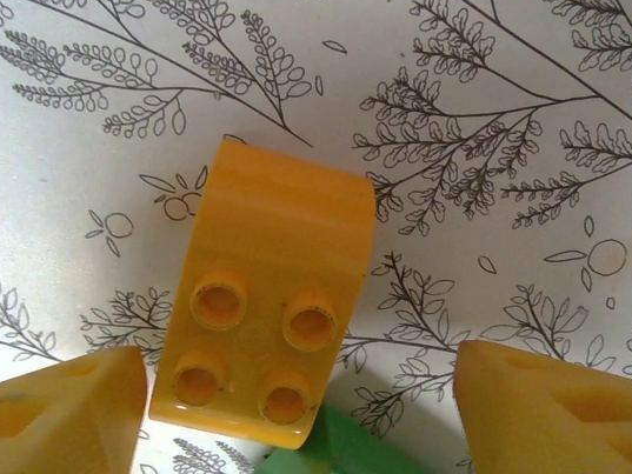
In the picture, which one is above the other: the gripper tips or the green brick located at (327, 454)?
the gripper tips
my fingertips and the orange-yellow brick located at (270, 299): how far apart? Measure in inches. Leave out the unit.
0.9
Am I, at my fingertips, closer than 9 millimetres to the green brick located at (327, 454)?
nope
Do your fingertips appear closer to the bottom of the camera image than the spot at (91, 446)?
nope
